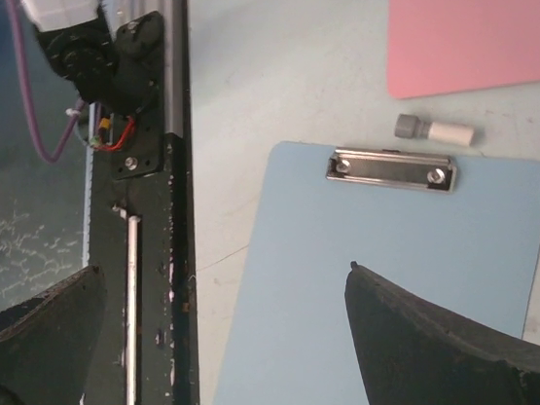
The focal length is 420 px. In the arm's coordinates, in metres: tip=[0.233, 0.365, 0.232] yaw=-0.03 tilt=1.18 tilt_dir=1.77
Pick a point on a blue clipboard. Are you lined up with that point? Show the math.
Blue clipboard: pixel (450, 244)
Spot straight below the gripper: (356, 299)
Gap right in the image ≈ 0.072 m
Gap up in the image ≈ 0.038 m
Image right, in the arm's axes = (cos(yaw), sin(yaw)) = (cos(-0.03), sin(-0.03)) = (1.000, -0.030)
Image up, in the arm's axes = (-sin(yaw), cos(yaw)) = (0.030, 1.000)
Move = gap right * image right + gap up * image up = 0.072 * (1.000, -0.030) + 0.038 * (0.030, 1.000) = (0.073, 0.036) m
Goal = tip + move = (0.233, 0.365) + (0.073, 0.036) = (0.306, 0.401) m
Distance to move = sqrt(0.073^2 + 0.036^2) = 0.081 m
Lined up (within 0.02 m)? 0.081 >= 0.02, so no
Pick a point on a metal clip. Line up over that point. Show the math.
Metal clip: pixel (393, 168)
Spot straight below the gripper: (356, 299)
Gap right in the image ≈ 0.037 m
Gap up in the image ≈ 0.101 m
Image right, in the arm's axes = (cos(yaw), sin(yaw)) = (cos(-0.03), sin(-0.03)) = (1.000, -0.030)
Image up, in the arm's axes = (-sin(yaw), cos(yaw)) = (0.030, 1.000)
Move = gap right * image right + gap up * image up = 0.037 * (1.000, -0.030) + 0.101 * (0.030, 1.000) = (0.040, 0.100) m
Goal = tip + move = (0.233, 0.365) + (0.040, 0.100) = (0.273, 0.465) m
Distance to move = sqrt(0.040^2 + 0.100^2) = 0.108 m
Lined up before the move (within 0.02 m)? 0.108 >= 0.02, so no
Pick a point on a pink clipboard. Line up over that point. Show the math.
Pink clipboard: pixel (473, 39)
Spot straight below the gripper: (356, 299)
Gap right in the image ≈ 0.105 m
Gap up in the image ≈ 0.198 m
Image right, in the arm's axes = (cos(yaw), sin(yaw)) = (cos(-0.03), sin(-0.03)) = (1.000, -0.030)
Image up, in the arm's axes = (-sin(yaw), cos(yaw)) = (0.030, 1.000)
Move = gap right * image right + gap up * image up = 0.105 * (1.000, -0.030) + 0.198 * (0.030, 1.000) = (0.111, 0.195) m
Goal = tip + move = (0.233, 0.365) + (0.111, 0.195) = (0.344, 0.560) m
Distance to move = sqrt(0.111^2 + 0.195^2) = 0.224 m
Lined up before the move (within 0.02 m)? 0.224 >= 0.02, so no
